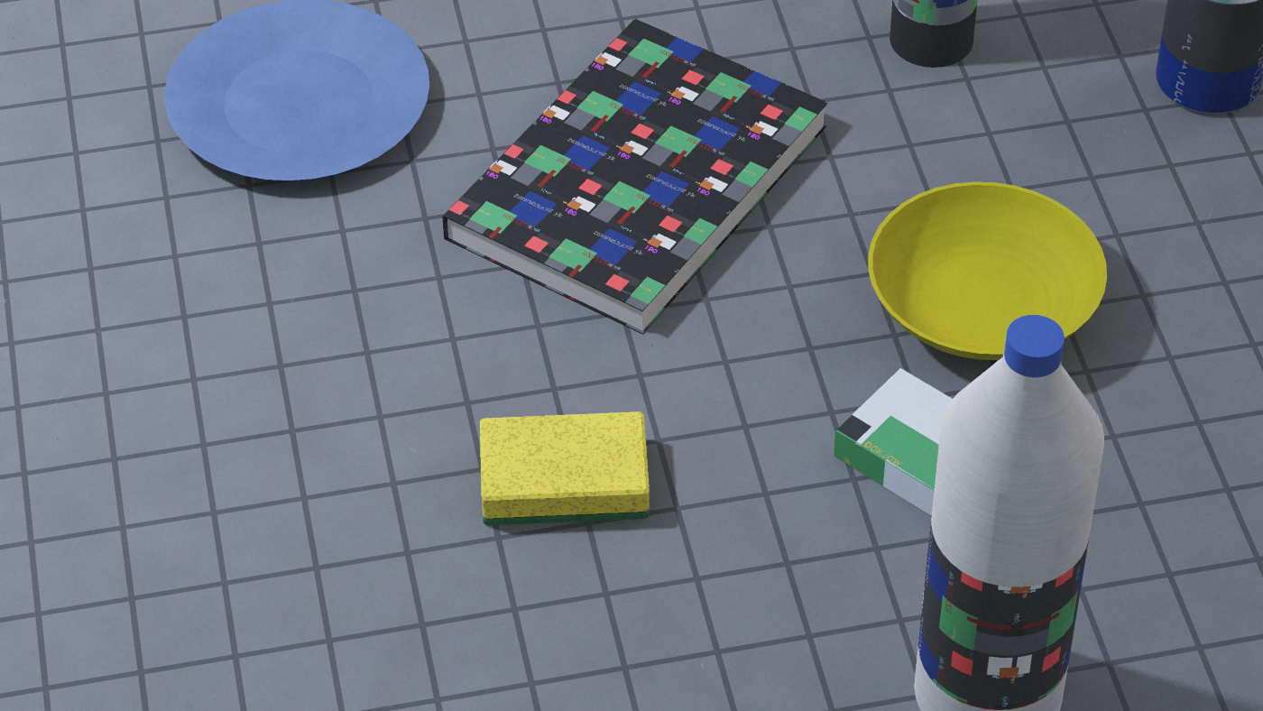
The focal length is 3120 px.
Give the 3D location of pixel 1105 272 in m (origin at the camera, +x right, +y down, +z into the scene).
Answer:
(0.309, -0.054, 2.029)

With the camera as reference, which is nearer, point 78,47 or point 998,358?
point 998,358

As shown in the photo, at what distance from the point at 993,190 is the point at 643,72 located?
0.877 feet

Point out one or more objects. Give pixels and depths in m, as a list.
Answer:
- box [897, 438]: 1.950 m
- bowl [984, 265]: 2.079 m

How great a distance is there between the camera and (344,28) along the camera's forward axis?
2.23m

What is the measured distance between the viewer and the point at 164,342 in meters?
2.04

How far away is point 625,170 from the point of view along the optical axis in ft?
6.94

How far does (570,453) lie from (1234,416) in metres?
0.43

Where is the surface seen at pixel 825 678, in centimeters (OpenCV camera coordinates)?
(11.5, 19.2, 185.8)

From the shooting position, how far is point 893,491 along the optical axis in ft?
6.40

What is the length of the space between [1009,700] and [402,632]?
0.37 metres

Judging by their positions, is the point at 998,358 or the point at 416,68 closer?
the point at 998,358

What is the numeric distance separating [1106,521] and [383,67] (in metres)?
0.62

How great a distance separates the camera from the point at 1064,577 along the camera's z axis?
171.5 cm

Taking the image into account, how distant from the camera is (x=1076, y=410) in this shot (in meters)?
1.65

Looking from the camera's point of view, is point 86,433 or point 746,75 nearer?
point 86,433

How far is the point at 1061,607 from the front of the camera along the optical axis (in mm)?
1738

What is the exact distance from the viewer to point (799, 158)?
2155 mm
